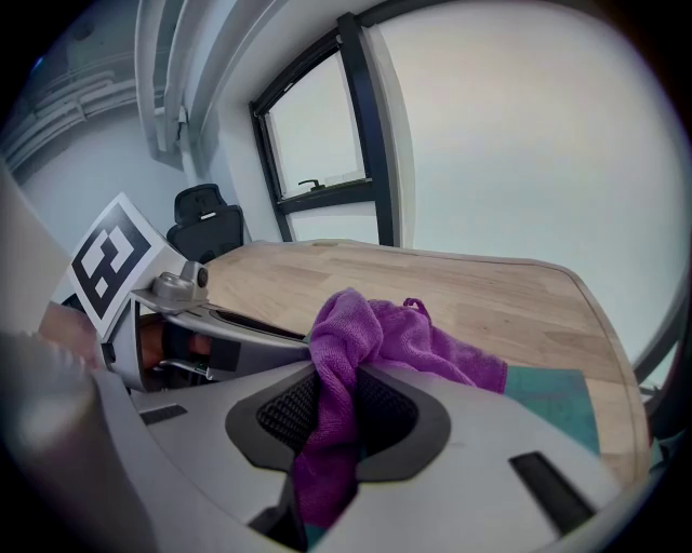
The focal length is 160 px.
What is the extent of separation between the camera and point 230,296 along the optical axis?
346 millimetres

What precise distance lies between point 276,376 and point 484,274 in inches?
12.94

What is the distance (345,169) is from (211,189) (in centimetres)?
79.7

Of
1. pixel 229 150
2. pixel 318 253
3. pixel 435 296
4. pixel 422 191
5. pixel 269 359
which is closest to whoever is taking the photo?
pixel 269 359

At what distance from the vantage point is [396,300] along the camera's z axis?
23.0 cm

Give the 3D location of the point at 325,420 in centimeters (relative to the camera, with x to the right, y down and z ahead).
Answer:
(-1.1, 8.1, 8.0)

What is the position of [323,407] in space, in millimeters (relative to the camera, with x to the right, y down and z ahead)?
(-12, 74, 84)

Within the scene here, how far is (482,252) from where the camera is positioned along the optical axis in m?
0.561

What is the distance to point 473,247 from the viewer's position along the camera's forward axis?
1.910ft

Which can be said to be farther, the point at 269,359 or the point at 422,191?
the point at 422,191

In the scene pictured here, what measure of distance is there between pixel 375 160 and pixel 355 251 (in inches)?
16.96

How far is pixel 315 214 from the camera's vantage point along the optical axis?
0.996 meters

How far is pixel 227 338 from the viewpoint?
78 millimetres

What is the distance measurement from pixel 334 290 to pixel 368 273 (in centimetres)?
7.4

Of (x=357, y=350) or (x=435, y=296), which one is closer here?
(x=357, y=350)

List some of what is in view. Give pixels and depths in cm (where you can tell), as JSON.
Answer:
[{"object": "cloth", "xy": [336, 368], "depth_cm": 8.7}, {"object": "teal cover", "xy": [554, 398]}]

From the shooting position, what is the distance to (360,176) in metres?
0.696

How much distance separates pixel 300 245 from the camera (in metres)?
0.599
